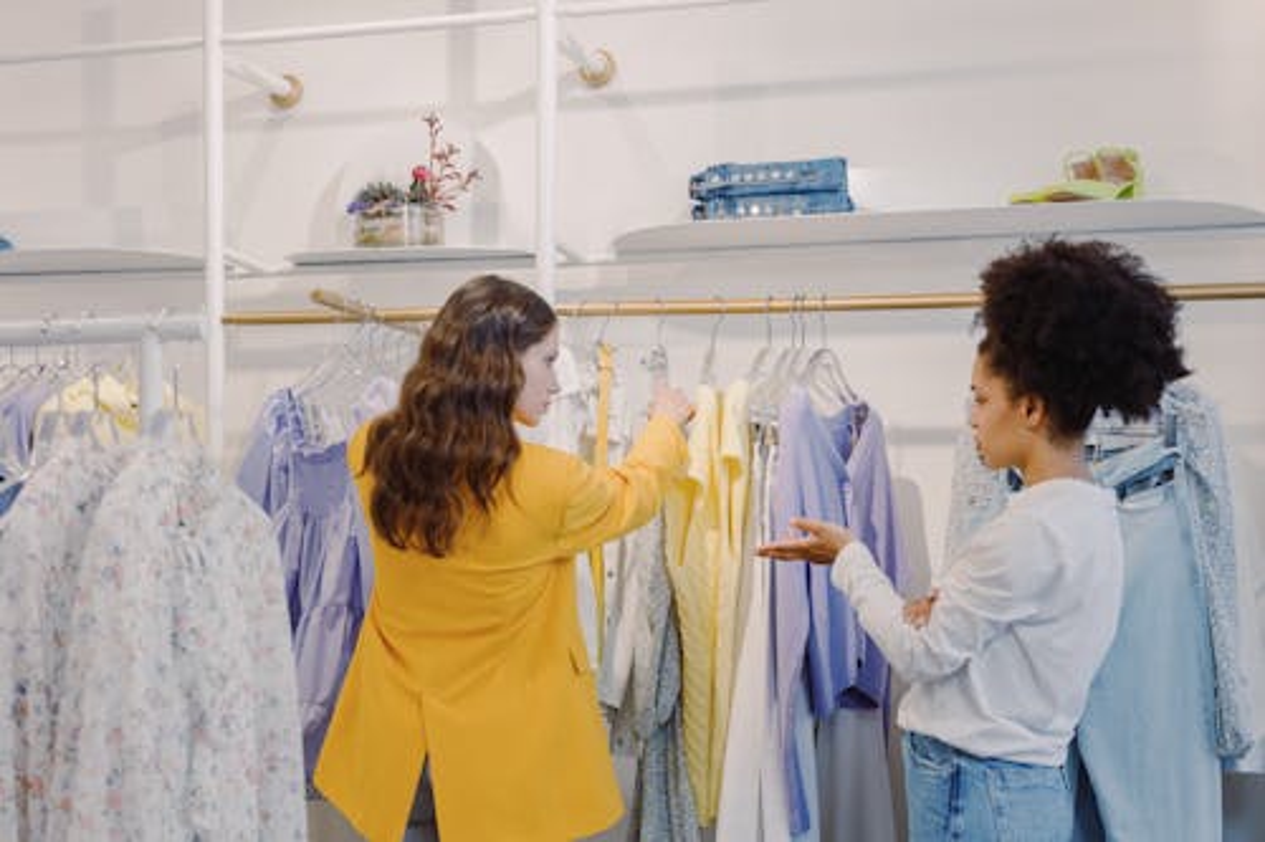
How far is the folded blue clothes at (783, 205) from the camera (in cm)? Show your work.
Endpoints: (691, 210), (853, 201)
Actual span ≈ 33.9 cm
Apparent span = √((853 − 691)² + (210 − 201)²) = 162 px
Focal length ≈ 1290 px
Distance from the camera = focal length × actual span ÷ apparent span = 1290 × 33.9 ÷ 162 = 269.9 cm
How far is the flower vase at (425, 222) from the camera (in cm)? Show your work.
Endpoints: (422, 205), (422, 246)
Actual span ≈ 9.6 cm
Apparent span = 246 − 205 = 41 px
Distance from the camera = focal length × actual span ÷ apparent span = 1290 × 9.6 ÷ 41 = 302.0 cm
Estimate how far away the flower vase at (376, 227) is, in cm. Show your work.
Endpoints: (353, 227), (406, 227)
Actual span ≈ 12.4 cm
Apparent span = 406 − 353 = 53 px
Distance from the camera = focal length × actual span ÷ apparent span = 1290 × 12.4 ÷ 53 = 301.8 cm
